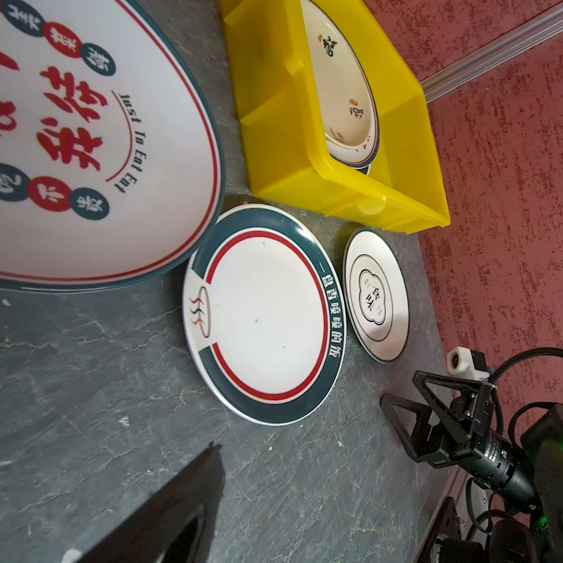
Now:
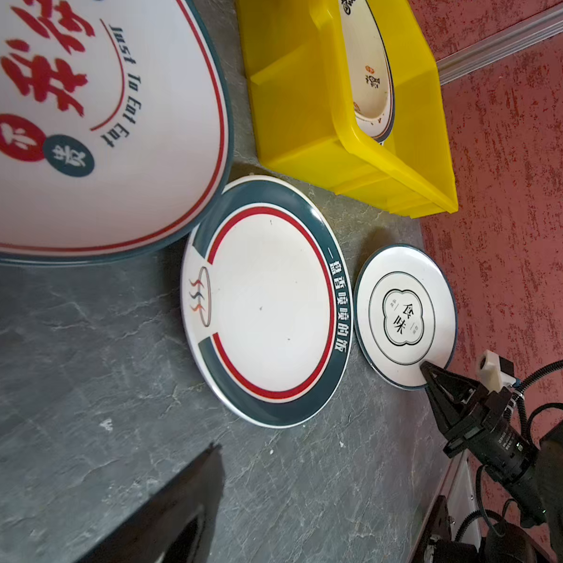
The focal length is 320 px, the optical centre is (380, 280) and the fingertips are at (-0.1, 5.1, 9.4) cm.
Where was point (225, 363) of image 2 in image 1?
[224, 369]
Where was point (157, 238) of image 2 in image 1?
[161, 264]
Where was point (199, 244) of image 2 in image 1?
[198, 267]
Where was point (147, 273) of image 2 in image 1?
[155, 294]
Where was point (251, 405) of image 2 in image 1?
[250, 406]
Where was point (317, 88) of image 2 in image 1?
[296, 127]
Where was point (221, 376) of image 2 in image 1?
[221, 380]
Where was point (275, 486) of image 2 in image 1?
[274, 479]
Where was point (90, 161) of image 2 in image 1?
[106, 206]
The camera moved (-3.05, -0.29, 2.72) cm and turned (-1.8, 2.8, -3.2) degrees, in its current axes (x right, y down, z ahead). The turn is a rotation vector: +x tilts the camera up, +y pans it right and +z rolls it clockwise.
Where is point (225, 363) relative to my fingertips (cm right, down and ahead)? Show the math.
Same point in image 1: (224, 369)
Lens distortion: small
With the camera's turn undone = (224, 369) rotated by (1.8, -2.8, 3.2) degrees = (201, 351)
Parallax in x = 201 − 225 = -24 px
Pixels from centre = 201 − 380 = -179 px
Depth = (focal length × move right − pixels from centre × move ahead) ÷ parallax = (320 × (-3.05) − (-179) × 2.72) ÷ (-24) = (-976 − (-486.88)) ÷ (-24) = -489.12 ÷ (-24) = 20.4 cm
Right of the camera ≈ -9.9 cm
Down from the camera ≈ 5.0 cm
From the fingertips = (right, down, depth) − fingertips = (-9.9, 5.0, 20.4) − (-0.1, 5.1, 9.4) = (-9.8, -0.1, 11.0) cm
Between the fingers? no
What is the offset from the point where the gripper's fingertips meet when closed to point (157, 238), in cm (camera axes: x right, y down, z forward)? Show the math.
Same point in image 1: (161, 264)
Lens distortion: small
With the camera's turn undone = (161, 264) rotated by (1.8, -2.8, 3.2) degrees = (138, 240)
Parallax in x = 138 − 157 = -19 px
Pixels from centre = 138 − 380 = -242 px
Depth = (focal length × move right − pixels from centre × move ahead) ÷ parallax = (320 × (-3.05) − (-242) × 2.72) ÷ (-19) = (-976 − (-658.24)) ÷ (-19) = -317.76 ÷ (-19) = 16.7 cm
Right of the camera = (x − centre x) × depth ÷ focal length = (157 − 380) × 16.7 ÷ 320 = -11.6 cm
Down from the camera = (y − centre y) × depth ÷ focal length = (238 − 280) × 16.7 ÷ 320 = -2.2 cm
From the fingertips = (right, down, depth) − fingertips = (-11.6, -2.2, 16.7) − (-0.1, 5.1, 9.4) = (-11.5, -7.3, 7.3) cm
Between the fingers? no
